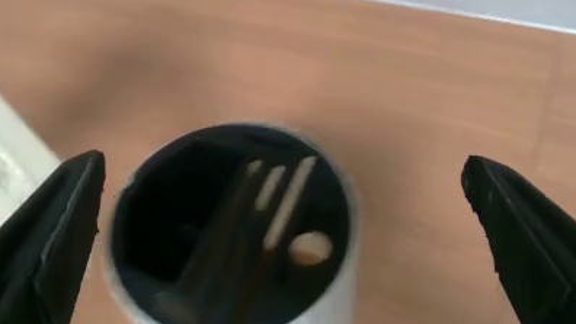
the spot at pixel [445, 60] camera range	64.6 cm
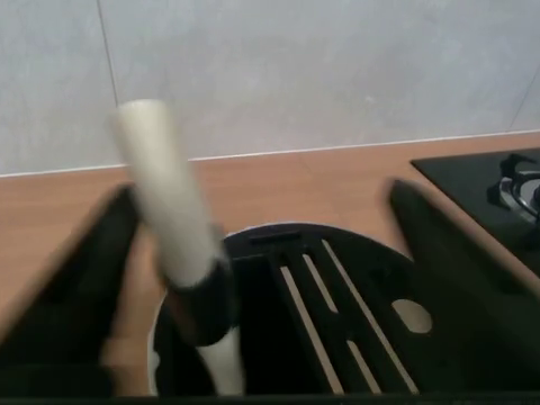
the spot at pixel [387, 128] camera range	77.3 cm
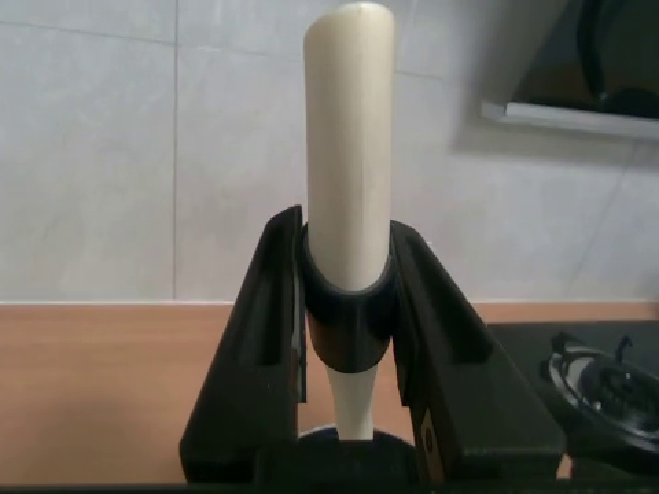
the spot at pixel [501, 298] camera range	95.3 cm
